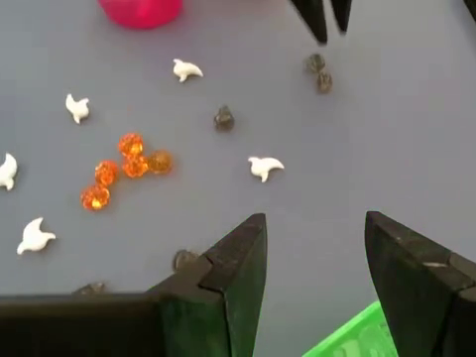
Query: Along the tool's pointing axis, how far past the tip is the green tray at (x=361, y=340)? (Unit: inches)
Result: 3.7 inches
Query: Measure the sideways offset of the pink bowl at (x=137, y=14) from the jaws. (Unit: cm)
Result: left 18.5 centimeters
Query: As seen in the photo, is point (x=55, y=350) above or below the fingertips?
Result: below
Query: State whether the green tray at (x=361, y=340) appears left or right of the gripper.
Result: right
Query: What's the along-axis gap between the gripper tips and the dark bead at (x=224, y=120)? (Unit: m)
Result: 0.235 meters
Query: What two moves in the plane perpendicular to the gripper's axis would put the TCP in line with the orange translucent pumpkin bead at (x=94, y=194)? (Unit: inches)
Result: left 7.1 inches and down 2.3 inches
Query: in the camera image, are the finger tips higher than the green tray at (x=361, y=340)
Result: yes
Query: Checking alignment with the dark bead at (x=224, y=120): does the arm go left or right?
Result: left
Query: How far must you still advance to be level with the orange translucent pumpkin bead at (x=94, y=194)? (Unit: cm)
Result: 16.9 centimeters
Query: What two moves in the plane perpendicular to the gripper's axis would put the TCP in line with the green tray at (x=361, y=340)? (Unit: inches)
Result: right 1.9 inches and down 5.8 inches
